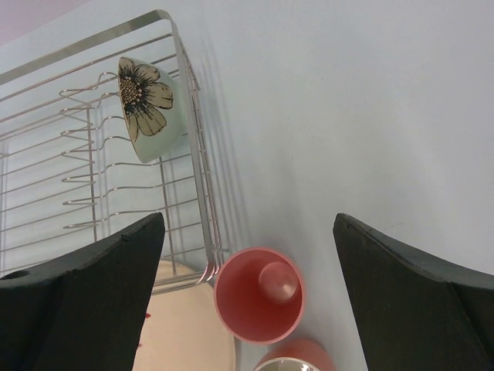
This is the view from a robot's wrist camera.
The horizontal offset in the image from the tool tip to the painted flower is 10 cm to the left.
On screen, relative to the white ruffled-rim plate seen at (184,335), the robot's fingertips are higher.
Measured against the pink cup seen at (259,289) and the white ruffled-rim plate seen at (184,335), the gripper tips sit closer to the pink cup.
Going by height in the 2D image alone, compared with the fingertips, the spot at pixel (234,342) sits lower.
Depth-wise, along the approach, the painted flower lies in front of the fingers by 17 cm.
